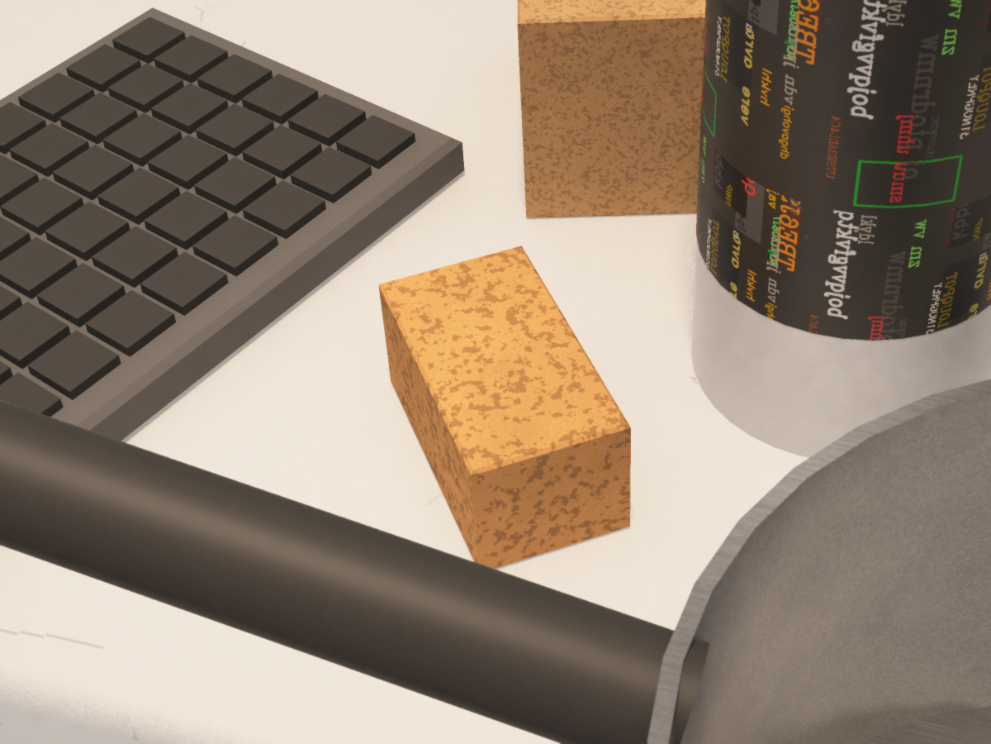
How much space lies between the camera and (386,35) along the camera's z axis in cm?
55.0

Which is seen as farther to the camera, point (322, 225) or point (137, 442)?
point (322, 225)

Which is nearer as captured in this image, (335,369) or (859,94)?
(859,94)

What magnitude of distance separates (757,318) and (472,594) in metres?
0.15

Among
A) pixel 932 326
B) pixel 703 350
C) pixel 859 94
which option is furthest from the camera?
pixel 703 350

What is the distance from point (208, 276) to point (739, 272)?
0.14 m

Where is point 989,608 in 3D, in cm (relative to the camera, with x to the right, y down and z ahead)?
(9.6, 4.6, 32.4)

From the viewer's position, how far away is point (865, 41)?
32.3 centimetres

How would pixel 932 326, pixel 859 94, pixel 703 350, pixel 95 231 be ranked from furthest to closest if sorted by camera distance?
pixel 95 231, pixel 703 350, pixel 932 326, pixel 859 94

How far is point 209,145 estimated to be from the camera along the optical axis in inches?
18.92

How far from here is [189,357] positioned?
0.42 meters

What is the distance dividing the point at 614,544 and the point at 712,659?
12.0 centimetres

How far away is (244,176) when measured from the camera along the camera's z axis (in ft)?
1.54

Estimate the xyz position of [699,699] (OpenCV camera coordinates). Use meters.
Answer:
(0.032, 0.052, 0.266)

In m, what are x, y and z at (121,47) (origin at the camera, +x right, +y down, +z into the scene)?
(-0.117, -0.101, 0.523)

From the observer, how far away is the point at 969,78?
1.077ft

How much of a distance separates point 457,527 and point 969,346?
0.13 metres

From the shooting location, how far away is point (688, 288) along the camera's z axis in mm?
451

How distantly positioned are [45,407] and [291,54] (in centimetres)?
18.3

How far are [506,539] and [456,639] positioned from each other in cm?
13.0

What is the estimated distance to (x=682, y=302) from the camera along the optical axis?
44.7cm

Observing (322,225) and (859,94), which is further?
(322,225)

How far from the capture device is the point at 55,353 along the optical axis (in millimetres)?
420
